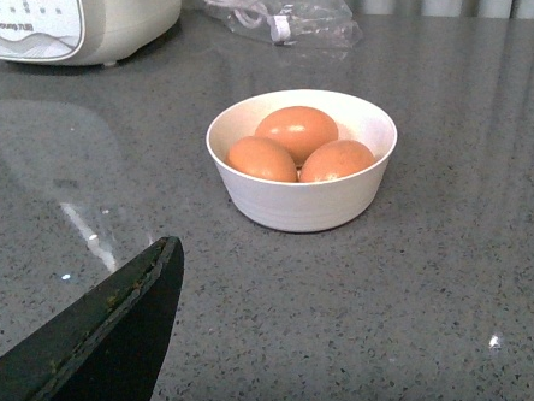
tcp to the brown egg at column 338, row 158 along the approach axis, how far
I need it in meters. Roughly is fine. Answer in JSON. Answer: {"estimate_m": 0.16}
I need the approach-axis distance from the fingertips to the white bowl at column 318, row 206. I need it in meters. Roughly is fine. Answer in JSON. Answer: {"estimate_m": 0.14}
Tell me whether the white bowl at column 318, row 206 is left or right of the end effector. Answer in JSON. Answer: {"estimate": "left"}
